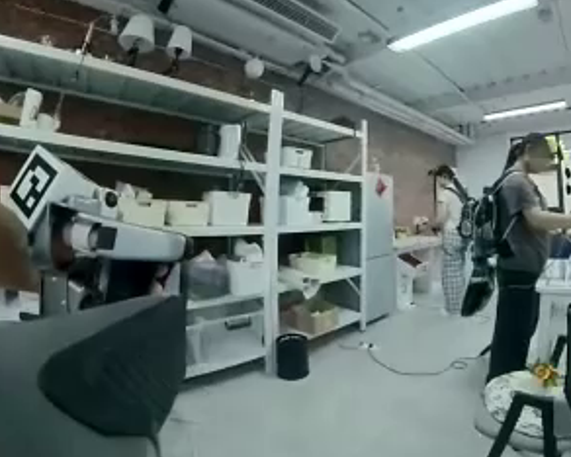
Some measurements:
I need to know: is the point at [570, 4] over 3 feet from the camera? Reply YES or NO.
YES
How far does the point at [165, 188] lie from the point of view of this shot? A rough figure will do. Don't use digits.
seven feet
What's the distance from my viewpoint to the point at [202, 393]? A rough figure will do. Don't use digits.
six feet
